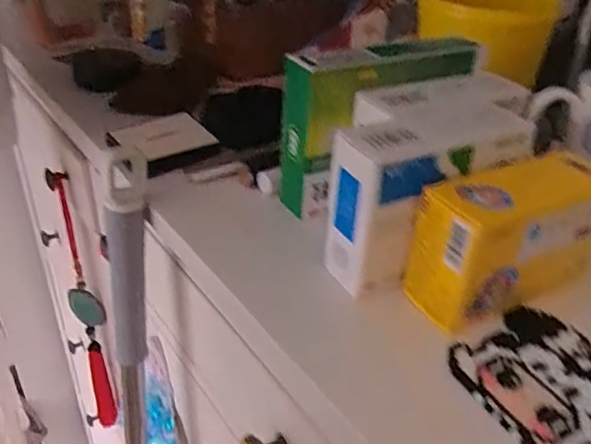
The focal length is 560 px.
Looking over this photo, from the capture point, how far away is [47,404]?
1.408 metres

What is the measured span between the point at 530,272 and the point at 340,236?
0.377 feet

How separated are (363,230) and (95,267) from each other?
51.7cm

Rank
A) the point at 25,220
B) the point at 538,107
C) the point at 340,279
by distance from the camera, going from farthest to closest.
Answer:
the point at 25,220
the point at 538,107
the point at 340,279

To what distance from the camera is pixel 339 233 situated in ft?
1.092

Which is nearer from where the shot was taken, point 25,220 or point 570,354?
point 570,354

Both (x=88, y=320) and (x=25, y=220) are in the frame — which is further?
(x=25, y=220)

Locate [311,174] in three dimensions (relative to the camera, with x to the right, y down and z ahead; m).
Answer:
(0.011, -0.034, 0.398)

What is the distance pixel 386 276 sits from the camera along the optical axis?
0.344 metres

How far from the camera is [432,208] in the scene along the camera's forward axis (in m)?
0.310

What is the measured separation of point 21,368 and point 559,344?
1326 millimetres

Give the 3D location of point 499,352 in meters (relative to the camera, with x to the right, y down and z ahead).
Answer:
(0.113, 0.072, 0.308)

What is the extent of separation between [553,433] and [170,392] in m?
0.438

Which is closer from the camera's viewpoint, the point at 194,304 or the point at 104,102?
the point at 194,304

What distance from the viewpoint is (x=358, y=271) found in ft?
1.126

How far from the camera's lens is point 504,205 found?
29.6 centimetres

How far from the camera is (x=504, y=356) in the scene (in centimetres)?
30.5

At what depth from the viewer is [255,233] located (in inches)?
17.96

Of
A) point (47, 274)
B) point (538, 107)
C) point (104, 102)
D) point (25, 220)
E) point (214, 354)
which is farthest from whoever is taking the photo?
point (47, 274)

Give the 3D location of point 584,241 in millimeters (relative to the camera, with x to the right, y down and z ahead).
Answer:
(177, 12, 341)

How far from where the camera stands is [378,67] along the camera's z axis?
0.380 metres

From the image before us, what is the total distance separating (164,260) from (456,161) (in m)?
0.287

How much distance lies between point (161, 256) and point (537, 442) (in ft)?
1.116
